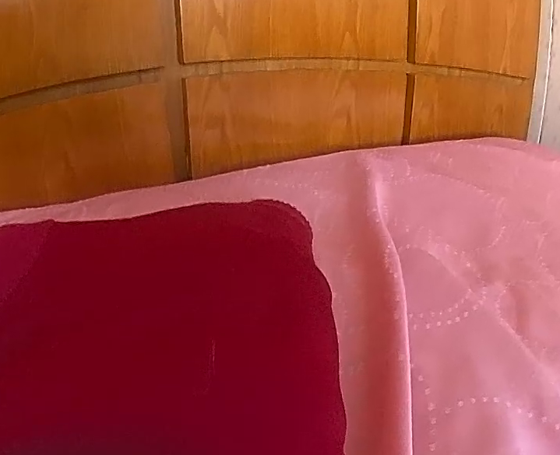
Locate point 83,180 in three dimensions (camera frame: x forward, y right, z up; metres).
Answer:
(0.494, -0.210, 0.060)

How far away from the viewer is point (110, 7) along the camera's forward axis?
0.446 metres

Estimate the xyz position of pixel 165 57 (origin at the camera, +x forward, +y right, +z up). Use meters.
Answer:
(0.492, -0.117, 0.191)

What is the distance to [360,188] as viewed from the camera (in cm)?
45.2

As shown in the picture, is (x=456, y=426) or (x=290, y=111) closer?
(x=456, y=426)

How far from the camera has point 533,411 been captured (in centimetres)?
19.9

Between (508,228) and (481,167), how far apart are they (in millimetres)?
160

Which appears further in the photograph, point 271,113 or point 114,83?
point 271,113

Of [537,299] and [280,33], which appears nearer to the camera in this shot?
[537,299]

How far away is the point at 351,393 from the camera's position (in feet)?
0.690

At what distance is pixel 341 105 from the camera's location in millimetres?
605

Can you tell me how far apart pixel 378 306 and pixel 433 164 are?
296 millimetres

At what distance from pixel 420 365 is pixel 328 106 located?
431 millimetres

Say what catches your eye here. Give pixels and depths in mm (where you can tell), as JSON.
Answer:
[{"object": "pink patterned bedspread", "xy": [542, 372], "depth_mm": 225}, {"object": "dark red knitted garment", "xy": [137, 388]}]

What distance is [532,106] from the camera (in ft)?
2.480

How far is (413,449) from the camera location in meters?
0.179

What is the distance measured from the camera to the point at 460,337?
0.819 ft

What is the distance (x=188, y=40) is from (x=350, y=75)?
0.210 meters
